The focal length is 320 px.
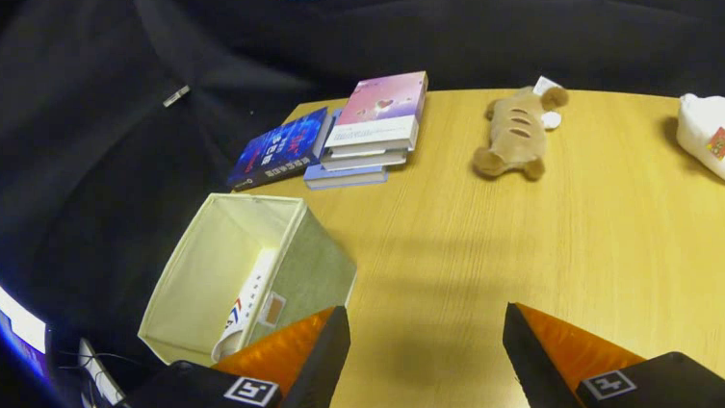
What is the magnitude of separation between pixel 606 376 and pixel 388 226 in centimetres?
32.1

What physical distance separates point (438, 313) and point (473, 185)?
0.181 metres

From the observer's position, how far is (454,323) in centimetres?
26.9

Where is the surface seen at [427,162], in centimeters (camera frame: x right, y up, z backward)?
(8.9, 6.6, -42.5)

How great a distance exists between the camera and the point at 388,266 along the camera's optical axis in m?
0.340

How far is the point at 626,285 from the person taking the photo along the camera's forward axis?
20.6 cm

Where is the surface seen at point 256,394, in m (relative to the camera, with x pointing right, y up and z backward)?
(-0.034, -0.062, -0.072)

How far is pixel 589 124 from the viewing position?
1.168 feet

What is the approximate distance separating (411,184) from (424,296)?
17.3 cm

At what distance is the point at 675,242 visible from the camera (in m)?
0.198

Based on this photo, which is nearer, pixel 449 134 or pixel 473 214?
pixel 473 214

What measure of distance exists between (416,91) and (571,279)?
37.2 centimetres

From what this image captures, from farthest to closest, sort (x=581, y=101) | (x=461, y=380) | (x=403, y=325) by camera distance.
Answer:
1. (x=581, y=101)
2. (x=403, y=325)
3. (x=461, y=380)

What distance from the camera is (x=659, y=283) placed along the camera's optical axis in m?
0.188

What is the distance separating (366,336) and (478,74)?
604mm

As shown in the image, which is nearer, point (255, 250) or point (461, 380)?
point (461, 380)

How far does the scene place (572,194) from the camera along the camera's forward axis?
0.975 ft

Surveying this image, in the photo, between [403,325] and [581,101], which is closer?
[403,325]

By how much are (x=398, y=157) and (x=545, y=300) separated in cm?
27.1

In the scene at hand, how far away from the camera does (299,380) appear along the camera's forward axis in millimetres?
88

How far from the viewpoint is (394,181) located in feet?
1.387

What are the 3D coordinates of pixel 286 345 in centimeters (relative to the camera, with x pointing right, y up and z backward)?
(-3.3, -6.4, -11.1)

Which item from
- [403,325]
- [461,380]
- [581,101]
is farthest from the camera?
[581,101]
